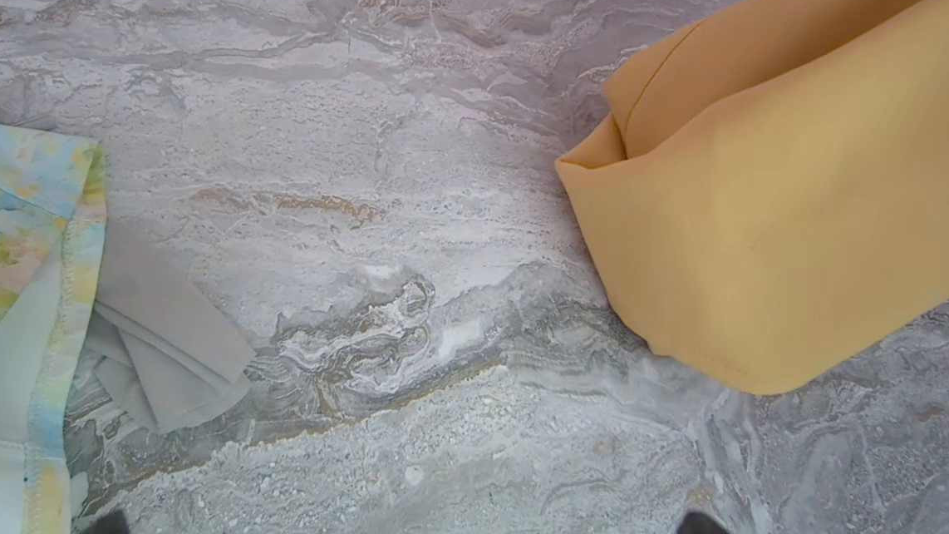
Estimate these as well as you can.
What would you say the width of the greyish cloth @ (172, 350) is? -> Roughly 9.0 cm.
In this picture, how far from the camera is the mustard-yellow cloth @ (876, 128)? -> Roughly 26.3 cm.
I'd like the distance from the camera to the greyish cloth @ (172, 350). -> Roughly 29.2 cm.
